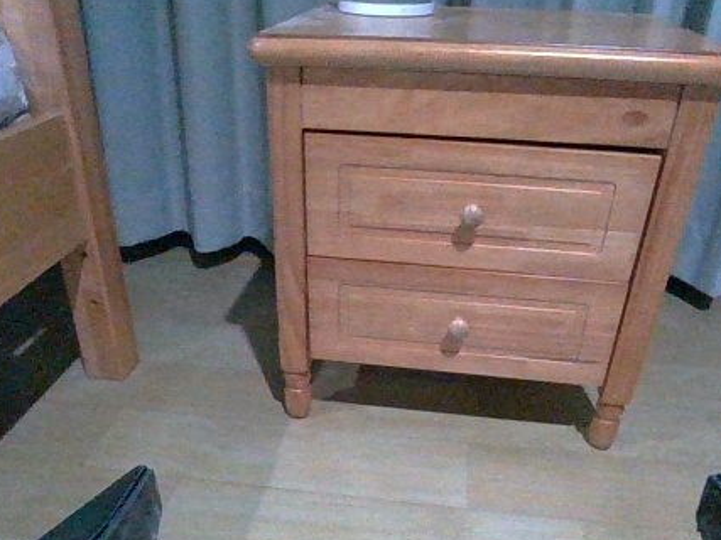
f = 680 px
Ignore everything else; how wide is the drawer @ 417,201 (centimeters)? 13.3 cm
how long the drawer @ 417,201 is (centimeters)? 35.8 cm
How far away does the drawer @ 417,201 sit from the point where this was shot (centimeters)? 72.2 cm
